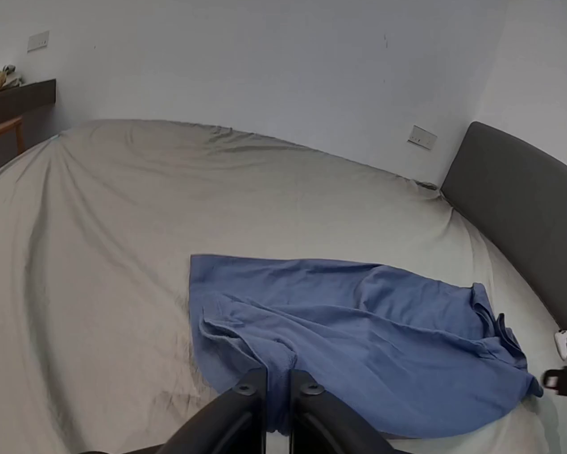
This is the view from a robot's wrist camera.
Prompt: Give an estimate of the distance between the spot at pixel (427,301) and the spot at pixel (99,389). [centimeters]
Response: about 52.9 cm

Prompt: Depth-wise, which is further back, the spot at pixel (336,297) or the spot at pixel (386,96)?
Response: the spot at pixel (386,96)

Prompt: Is the spot at pixel (399,85) more in the foreground than the spot at pixel (427,301)? Return a boolean.
Response: false

